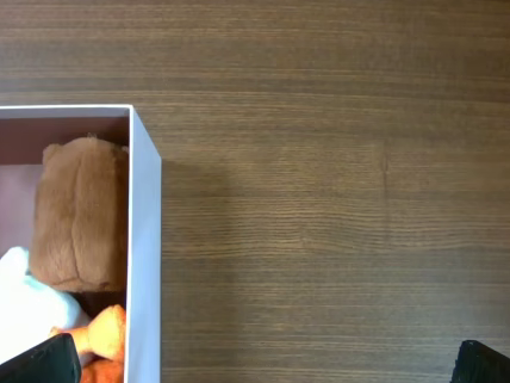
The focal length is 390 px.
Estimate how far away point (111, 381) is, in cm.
22.8
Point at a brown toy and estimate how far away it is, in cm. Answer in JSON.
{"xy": [79, 248], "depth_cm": 23.8}
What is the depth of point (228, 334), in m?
0.300
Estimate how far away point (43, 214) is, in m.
0.232
